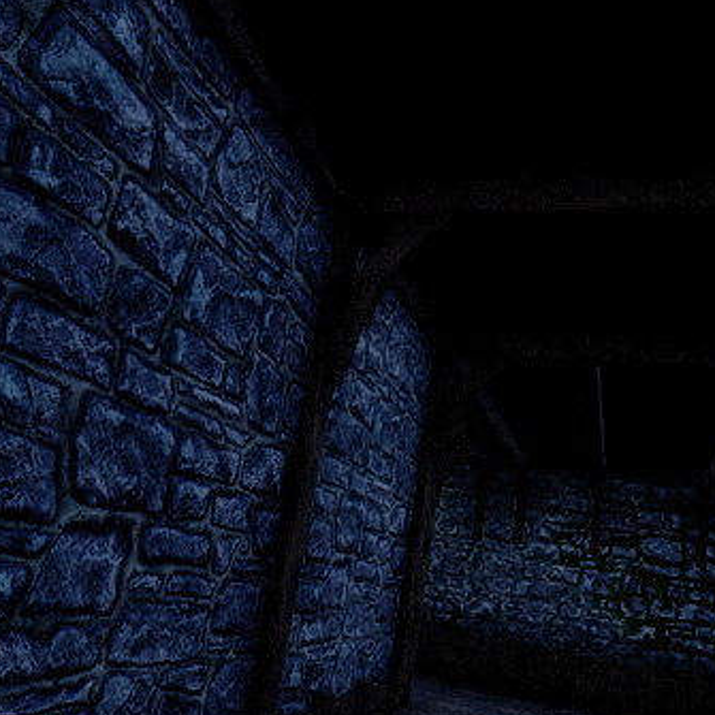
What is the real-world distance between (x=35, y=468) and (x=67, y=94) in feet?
4.94

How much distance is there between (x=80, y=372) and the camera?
3.01 metres

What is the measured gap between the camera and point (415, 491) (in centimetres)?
764

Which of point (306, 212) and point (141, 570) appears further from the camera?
point (306, 212)

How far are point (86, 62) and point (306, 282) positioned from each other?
2172 millimetres

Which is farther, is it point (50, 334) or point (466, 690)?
point (466, 690)

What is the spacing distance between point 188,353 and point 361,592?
347 centimetres

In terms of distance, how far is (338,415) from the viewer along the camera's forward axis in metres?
5.55

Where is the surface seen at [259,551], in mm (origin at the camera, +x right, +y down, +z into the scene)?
(-638, 1291, 4448)

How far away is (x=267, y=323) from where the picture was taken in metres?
4.46

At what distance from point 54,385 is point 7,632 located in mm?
988

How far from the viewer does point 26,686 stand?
276cm

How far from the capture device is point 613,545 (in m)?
14.6

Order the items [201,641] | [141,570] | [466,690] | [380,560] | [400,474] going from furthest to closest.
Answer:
[466,690] > [400,474] > [380,560] > [201,641] > [141,570]

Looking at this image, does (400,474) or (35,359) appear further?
(400,474)

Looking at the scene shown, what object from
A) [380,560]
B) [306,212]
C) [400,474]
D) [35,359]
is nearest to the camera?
[35,359]

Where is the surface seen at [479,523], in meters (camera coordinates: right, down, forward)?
(2.88, 3.94, 15.59)

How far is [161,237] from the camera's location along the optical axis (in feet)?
11.4

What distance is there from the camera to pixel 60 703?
9.59ft

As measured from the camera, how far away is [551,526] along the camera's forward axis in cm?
1525

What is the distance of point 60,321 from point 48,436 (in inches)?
18.7

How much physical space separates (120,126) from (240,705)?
3442 mm

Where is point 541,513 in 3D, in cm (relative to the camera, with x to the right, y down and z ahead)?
(430, 367, 1543)
